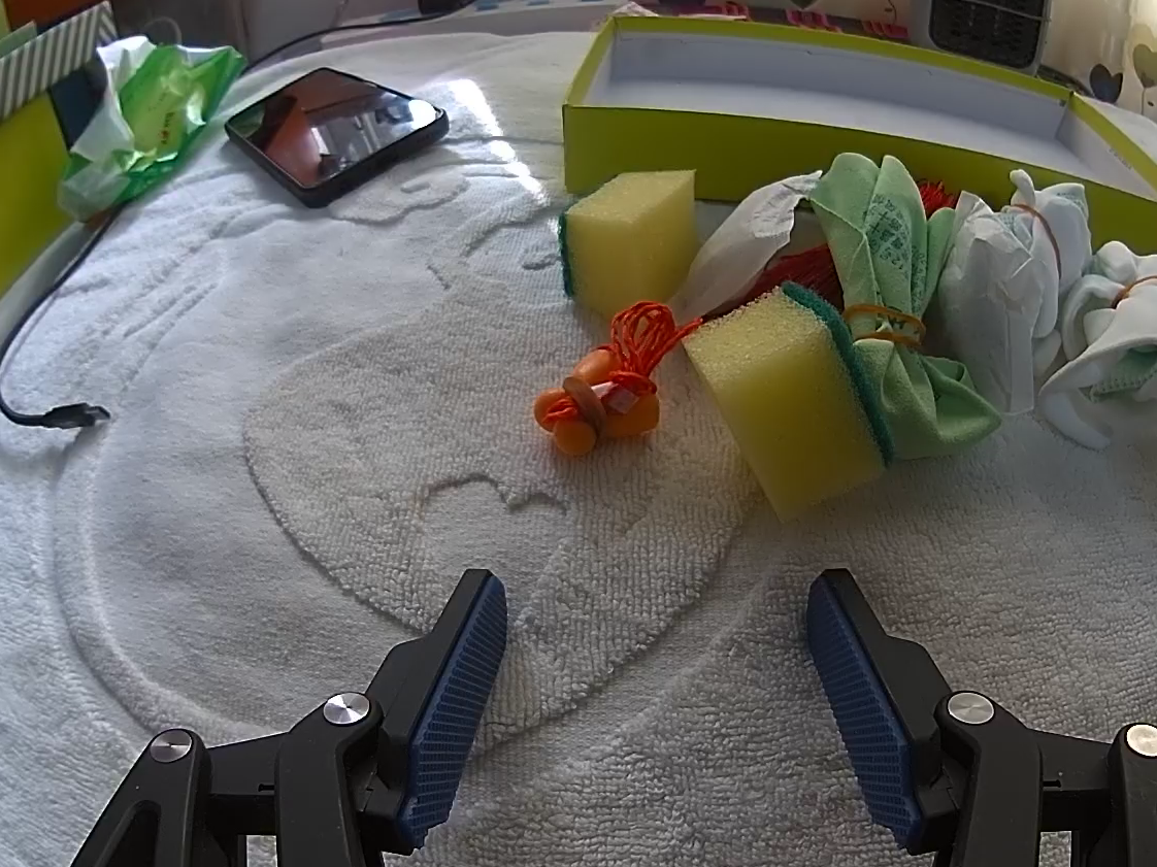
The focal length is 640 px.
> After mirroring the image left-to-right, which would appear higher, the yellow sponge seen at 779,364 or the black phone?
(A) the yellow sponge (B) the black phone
(B)
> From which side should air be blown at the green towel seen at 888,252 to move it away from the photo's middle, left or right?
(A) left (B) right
(A)
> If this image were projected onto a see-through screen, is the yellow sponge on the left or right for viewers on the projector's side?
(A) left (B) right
(B)
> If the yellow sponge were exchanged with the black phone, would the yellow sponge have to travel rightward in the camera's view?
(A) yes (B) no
(B)
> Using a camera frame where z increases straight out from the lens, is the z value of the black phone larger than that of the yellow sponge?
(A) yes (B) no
(A)
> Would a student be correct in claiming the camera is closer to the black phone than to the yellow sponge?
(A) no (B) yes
(A)
